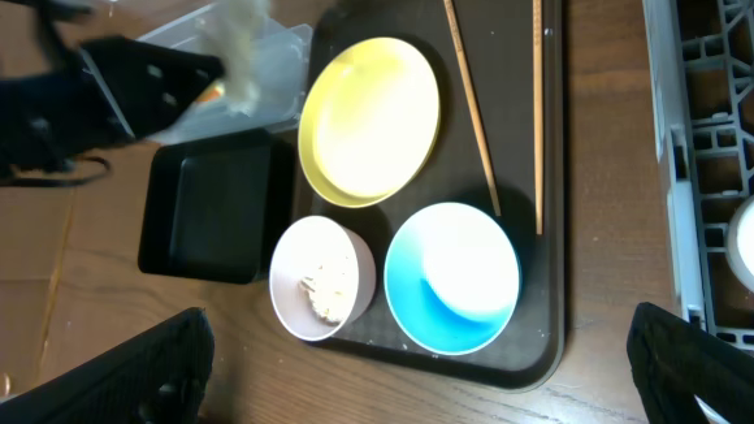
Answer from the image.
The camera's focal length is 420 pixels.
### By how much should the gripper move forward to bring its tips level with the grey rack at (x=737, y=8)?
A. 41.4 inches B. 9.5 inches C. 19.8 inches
B. 9.5 inches

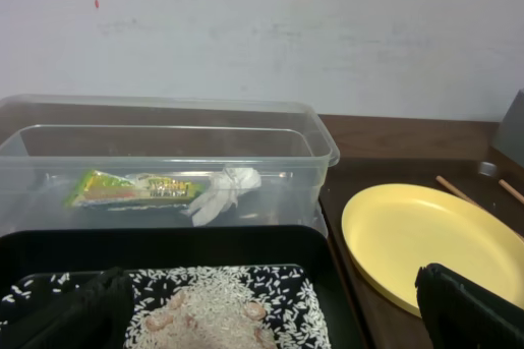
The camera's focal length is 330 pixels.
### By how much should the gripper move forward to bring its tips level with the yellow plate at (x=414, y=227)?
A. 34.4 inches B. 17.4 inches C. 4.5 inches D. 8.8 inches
D. 8.8 inches

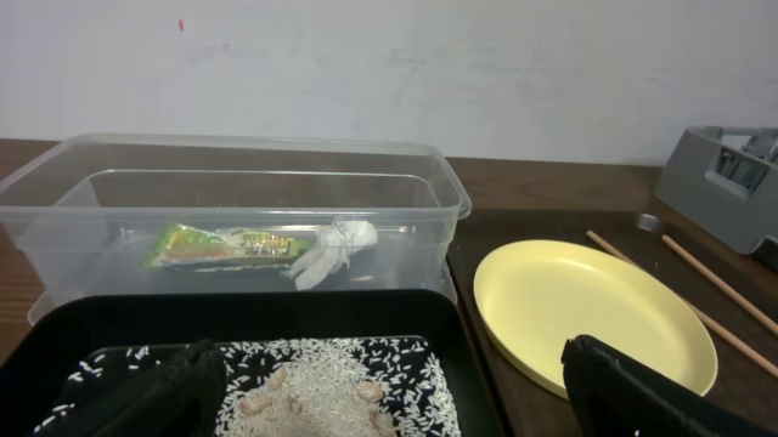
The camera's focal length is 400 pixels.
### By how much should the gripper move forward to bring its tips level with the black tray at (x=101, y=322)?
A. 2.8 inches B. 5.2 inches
B. 5.2 inches

